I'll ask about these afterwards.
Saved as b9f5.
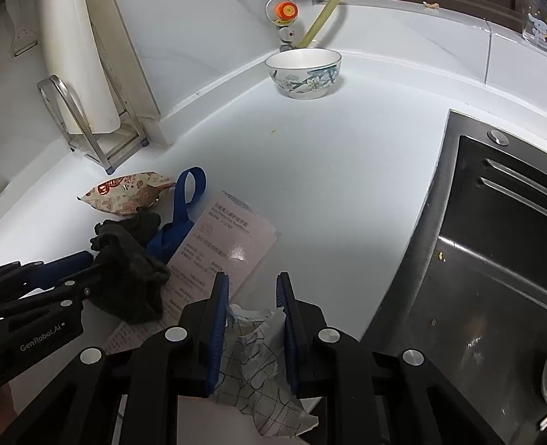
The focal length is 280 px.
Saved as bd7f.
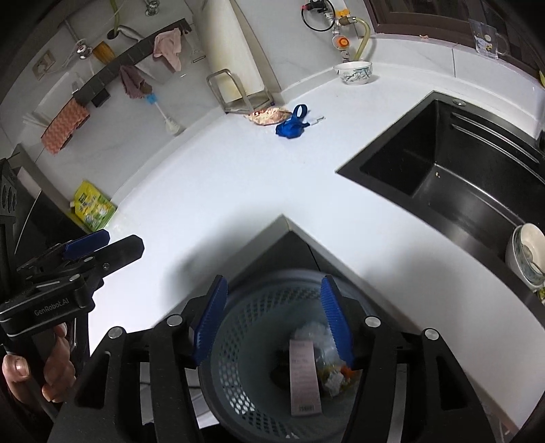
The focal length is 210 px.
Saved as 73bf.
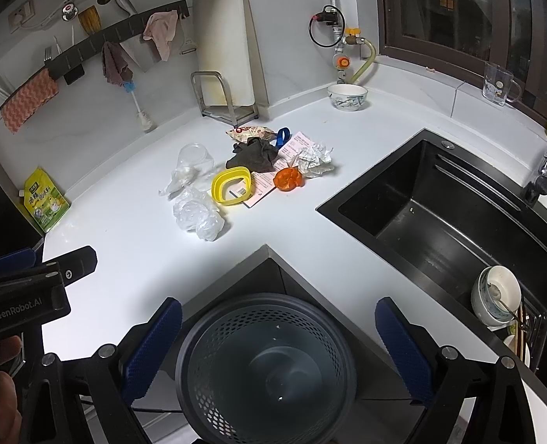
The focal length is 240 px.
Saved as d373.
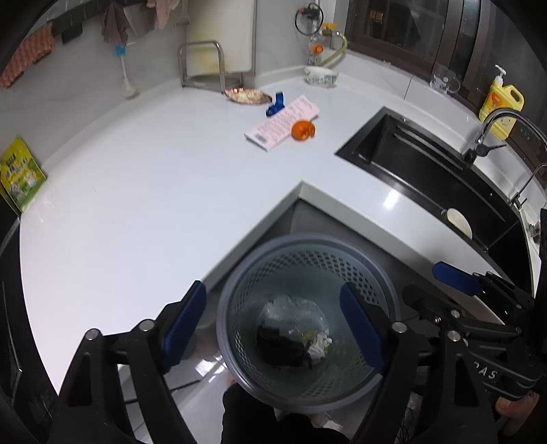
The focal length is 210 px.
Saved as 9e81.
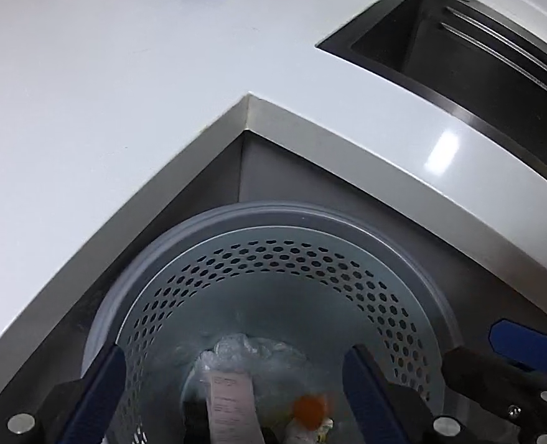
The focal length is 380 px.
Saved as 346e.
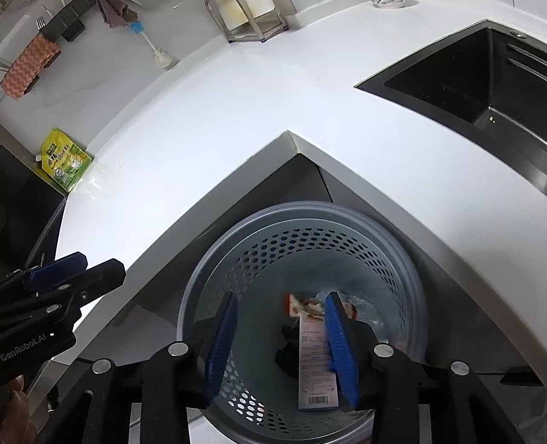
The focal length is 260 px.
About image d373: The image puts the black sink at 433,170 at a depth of 51.0 cm.
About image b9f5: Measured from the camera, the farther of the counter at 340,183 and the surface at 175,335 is the counter at 340,183.
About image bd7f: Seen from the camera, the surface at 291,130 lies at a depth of 36.2 cm.
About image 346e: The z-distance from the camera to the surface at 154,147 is 40.4 cm.
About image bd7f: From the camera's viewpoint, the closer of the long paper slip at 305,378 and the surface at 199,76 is the long paper slip at 305,378.
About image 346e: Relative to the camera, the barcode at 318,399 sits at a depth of 28.4 cm.
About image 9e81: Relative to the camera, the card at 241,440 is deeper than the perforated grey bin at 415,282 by 6.9 cm.
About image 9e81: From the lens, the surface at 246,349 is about 45.5 cm away.
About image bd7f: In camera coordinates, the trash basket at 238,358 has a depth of 32.4 cm.
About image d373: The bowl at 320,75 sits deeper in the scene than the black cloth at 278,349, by 10.8 cm.
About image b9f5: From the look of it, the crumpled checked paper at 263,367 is 9.2 cm from the camera.
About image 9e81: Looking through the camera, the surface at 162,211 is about 24.6 cm away.
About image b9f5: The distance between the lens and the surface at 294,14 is 35.5 cm.
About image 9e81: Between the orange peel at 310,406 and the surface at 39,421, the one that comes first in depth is the surface at 39,421.
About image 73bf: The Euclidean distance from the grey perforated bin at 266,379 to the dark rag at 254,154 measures 49.3 cm.
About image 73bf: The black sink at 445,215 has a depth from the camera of 53.1 cm.
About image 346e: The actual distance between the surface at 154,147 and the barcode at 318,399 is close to 46.7 cm.
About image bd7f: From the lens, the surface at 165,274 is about 28.7 cm away.
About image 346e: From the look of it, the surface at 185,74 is 63.5 cm from the camera.
